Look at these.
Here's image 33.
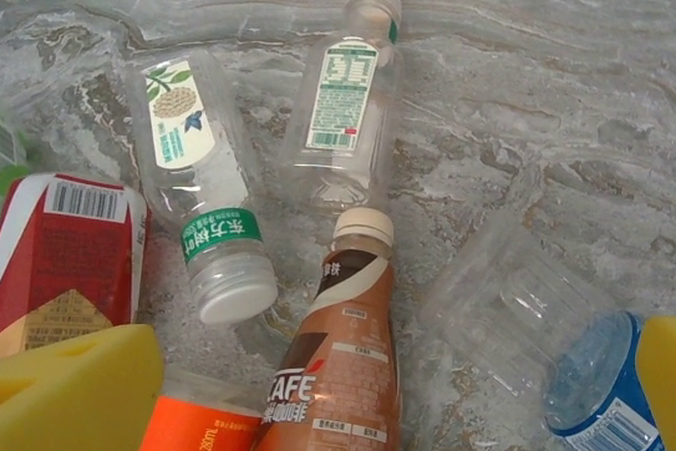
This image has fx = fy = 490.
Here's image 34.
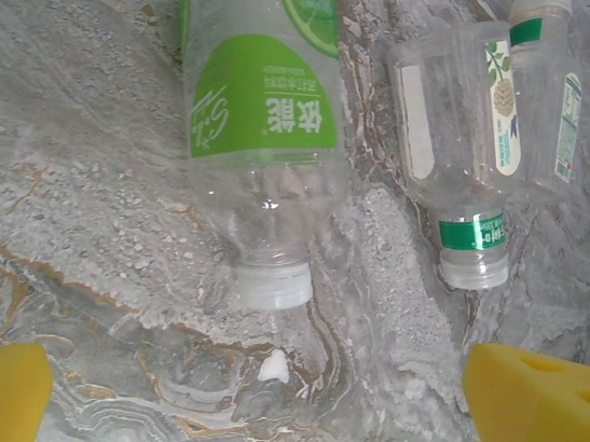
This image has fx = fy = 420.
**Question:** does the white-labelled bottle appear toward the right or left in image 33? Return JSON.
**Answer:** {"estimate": "left"}

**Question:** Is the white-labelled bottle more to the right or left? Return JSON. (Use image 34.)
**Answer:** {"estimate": "right"}

